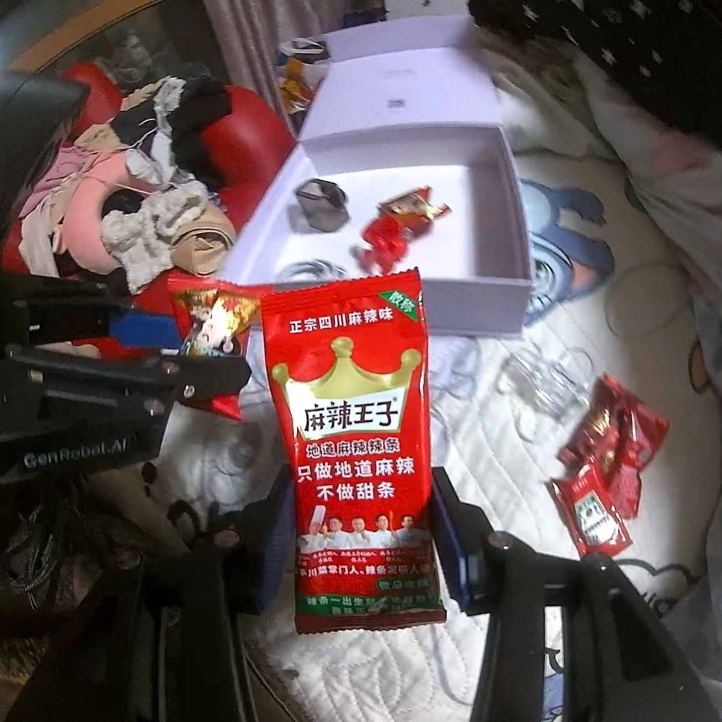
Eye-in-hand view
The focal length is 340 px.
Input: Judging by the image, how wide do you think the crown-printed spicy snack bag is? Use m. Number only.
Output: 0.04
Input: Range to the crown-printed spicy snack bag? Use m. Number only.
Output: 0.10
